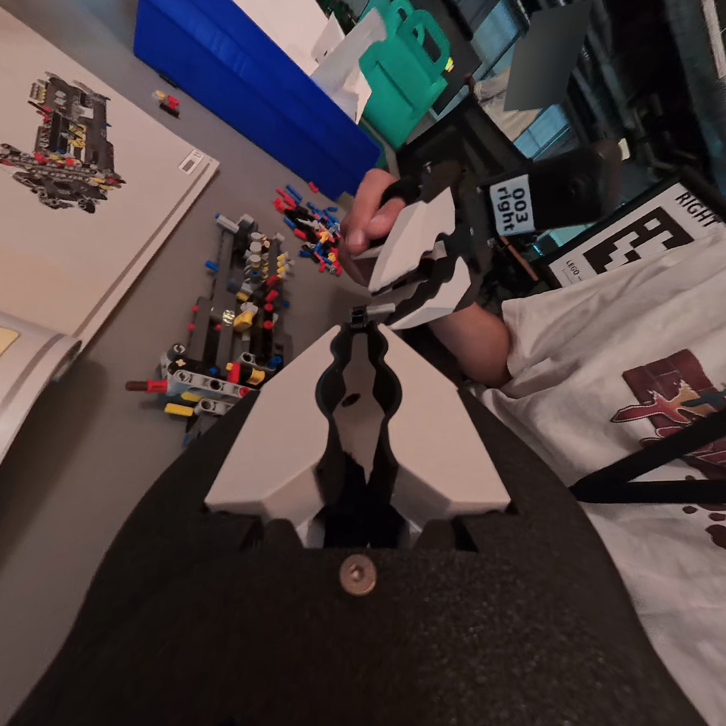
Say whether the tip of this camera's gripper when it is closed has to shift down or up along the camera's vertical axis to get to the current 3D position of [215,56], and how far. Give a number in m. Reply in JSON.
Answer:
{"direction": "up", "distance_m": 0.313}

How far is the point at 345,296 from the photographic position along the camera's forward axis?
1.163 feet

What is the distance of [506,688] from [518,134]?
6.45 m

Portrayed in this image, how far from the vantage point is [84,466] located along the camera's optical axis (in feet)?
0.43

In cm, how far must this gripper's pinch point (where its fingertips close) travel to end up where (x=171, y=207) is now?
20.4

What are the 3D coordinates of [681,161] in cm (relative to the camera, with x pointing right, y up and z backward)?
(409.8, 259.0, -391.8)

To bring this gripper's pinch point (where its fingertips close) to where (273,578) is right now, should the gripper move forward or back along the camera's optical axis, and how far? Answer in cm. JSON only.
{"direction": "back", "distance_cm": 10.4}

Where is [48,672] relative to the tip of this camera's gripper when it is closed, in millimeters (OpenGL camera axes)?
(-45, -59, 109)

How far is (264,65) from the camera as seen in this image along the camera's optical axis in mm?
333

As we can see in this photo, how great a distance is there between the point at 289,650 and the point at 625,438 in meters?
0.34

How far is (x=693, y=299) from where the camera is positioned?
0.939 ft

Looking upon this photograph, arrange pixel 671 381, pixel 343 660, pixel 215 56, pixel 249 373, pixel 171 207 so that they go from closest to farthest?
1. pixel 343 660
2. pixel 249 373
3. pixel 171 207
4. pixel 671 381
5. pixel 215 56

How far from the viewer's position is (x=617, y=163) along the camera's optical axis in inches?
7.07

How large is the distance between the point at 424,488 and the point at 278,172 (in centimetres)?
45.7

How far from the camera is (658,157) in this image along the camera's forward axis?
13.694 ft

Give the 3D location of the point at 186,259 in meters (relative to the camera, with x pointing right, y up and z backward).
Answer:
(-0.131, 0.076, -0.225)

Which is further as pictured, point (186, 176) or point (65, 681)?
point (186, 176)

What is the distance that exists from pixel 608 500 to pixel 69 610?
341mm

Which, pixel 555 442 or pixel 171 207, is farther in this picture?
pixel 555 442

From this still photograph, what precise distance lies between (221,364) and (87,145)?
192 mm

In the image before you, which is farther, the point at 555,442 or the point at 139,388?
the point at 555,442

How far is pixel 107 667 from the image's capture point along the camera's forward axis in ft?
0.13

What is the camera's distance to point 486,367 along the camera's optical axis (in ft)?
1.38

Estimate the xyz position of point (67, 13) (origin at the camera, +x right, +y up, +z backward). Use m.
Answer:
(-0.272, 0.321, -0.280)

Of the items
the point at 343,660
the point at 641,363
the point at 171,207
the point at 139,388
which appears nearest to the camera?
the point at 343,660

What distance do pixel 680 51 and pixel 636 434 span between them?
14.989 ft

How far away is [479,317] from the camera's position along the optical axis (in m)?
0.40
